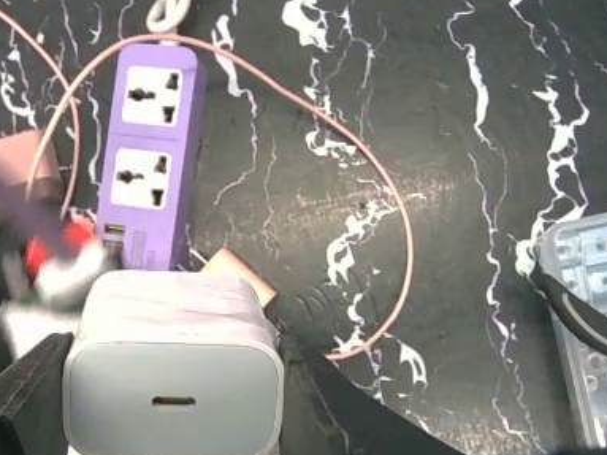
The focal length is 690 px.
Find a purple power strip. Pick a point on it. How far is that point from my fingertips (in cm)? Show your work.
Where the fingertips would meet: pixel (175, 351), depth ≈ 14.9 cm
Purple power strip: pixel (152, 148), depth ≈ 40.8 cm
Ahead = object depth - fingertip depth = 40.8 - 14.9 = 25.9 cm
Right of the fingertips ≈ -2.7 cm
Down from the fingertips ≈ -9.0 cm
Total distance = √(ahead² + right² + down²) = √(25.9² + (-2.7)² + (-9.0)²) = 27.6 cm
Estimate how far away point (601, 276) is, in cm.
36.0
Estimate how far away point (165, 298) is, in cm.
14.8
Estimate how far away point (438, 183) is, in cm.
40.8
